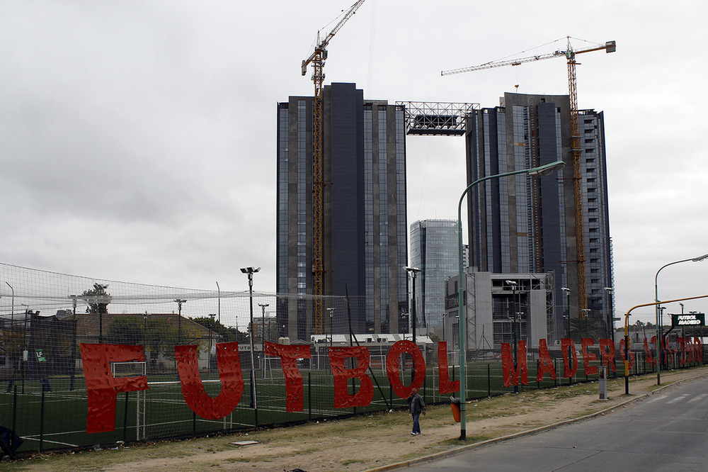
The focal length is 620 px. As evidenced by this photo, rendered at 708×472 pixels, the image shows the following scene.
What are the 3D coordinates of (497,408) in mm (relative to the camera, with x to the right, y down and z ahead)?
(7249, 8716, 31109)

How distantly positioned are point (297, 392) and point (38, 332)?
9.88 m

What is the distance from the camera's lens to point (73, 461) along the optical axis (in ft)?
55.9

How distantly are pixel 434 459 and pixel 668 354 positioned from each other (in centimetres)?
6810

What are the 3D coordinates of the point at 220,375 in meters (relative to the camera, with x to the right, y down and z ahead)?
(-4.91, 5.14, 22.62)

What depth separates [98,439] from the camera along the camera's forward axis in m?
21.0

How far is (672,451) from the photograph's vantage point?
17.7 m

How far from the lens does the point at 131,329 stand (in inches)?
862

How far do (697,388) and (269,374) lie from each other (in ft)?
102

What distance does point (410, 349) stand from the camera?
1196 inches

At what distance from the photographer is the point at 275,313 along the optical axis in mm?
26797

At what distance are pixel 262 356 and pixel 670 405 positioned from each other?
75.3ft

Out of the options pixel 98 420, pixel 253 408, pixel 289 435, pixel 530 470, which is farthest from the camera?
pixel 253 408

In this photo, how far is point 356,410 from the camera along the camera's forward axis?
29531mm

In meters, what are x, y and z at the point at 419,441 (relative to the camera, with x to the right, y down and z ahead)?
(2.21, 6.91, 20.75)

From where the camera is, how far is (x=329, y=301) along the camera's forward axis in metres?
33.9

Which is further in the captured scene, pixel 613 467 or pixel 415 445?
pixel 415 445

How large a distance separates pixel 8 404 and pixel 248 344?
47.9 feet

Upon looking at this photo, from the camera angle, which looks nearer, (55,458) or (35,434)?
(55,458)

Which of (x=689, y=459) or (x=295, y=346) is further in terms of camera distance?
(x=295, y=346)

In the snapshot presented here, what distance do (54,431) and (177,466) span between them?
32.1 feet

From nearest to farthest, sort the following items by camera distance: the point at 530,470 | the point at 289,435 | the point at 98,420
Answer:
the point at 530,470
the point at 98,420
the point at 289,435

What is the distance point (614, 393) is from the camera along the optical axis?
39.0 metres
